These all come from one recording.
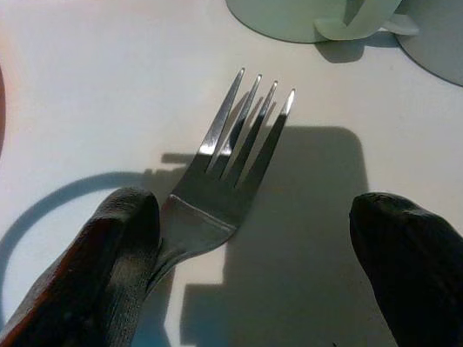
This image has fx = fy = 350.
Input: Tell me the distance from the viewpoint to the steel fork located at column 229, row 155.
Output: 13.1 cm
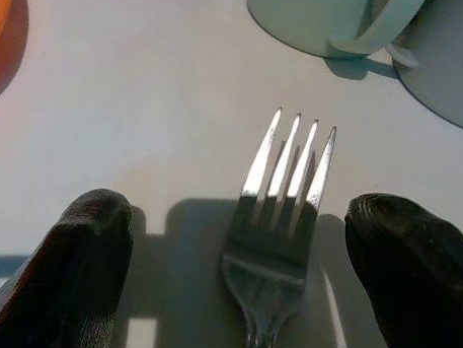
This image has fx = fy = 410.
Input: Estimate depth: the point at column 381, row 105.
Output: 19.4 cm
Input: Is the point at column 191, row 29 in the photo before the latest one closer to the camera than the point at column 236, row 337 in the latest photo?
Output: No
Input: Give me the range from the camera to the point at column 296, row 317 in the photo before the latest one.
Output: 10.0 cm
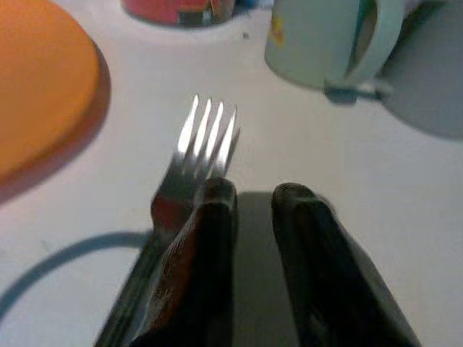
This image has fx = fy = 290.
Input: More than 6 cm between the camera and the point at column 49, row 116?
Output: Yes
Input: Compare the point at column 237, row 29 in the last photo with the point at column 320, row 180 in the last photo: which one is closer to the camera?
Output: The point at column 320, row 180 in the last photo
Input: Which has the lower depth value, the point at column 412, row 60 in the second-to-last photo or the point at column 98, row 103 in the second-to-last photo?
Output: The point at column 98, row 103 in the second-to-last photo
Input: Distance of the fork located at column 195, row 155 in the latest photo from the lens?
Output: 14.2 cm
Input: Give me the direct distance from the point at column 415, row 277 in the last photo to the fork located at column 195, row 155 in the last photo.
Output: 10.6 cm
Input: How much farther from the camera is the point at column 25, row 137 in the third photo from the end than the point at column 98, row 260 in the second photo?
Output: 5.6 cm
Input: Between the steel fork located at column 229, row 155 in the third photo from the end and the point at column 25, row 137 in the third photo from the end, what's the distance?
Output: 7.6 cm
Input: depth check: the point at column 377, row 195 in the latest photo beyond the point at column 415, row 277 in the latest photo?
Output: Yes
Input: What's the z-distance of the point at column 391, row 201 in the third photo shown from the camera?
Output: 14.1 cm
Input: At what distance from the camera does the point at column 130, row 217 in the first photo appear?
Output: 8.1 cm
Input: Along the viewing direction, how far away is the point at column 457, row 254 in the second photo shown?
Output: 7.2 cm
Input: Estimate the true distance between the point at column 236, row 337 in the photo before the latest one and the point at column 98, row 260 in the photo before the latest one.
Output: 4.9 cm
